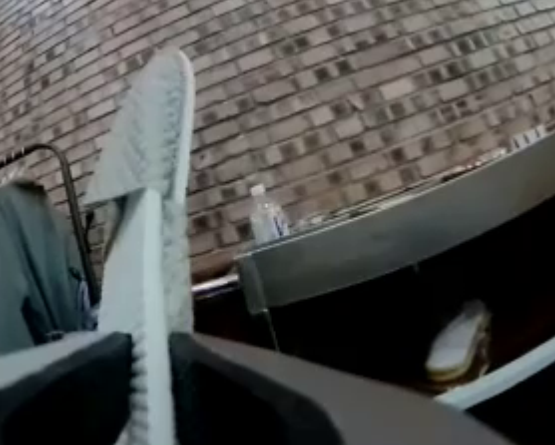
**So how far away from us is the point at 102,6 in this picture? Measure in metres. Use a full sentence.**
Along the camera's viewing axis, the point at 102,6 is 0.868 m out.

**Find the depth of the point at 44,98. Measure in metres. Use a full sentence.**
The depth of the point at 44,98 is 0.853 m.

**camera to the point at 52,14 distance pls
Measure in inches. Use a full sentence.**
The camera is separated from the point at 52,14 by 33.6 in.

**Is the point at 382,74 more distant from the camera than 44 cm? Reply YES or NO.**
YES

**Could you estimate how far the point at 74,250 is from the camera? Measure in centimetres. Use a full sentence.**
The camera is separated from the point at 74,250 by 83.3 cm.

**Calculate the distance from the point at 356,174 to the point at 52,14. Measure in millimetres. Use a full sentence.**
Measured point to point, the point at 356,174 and the point at 52,14 are 1355 mm apart.

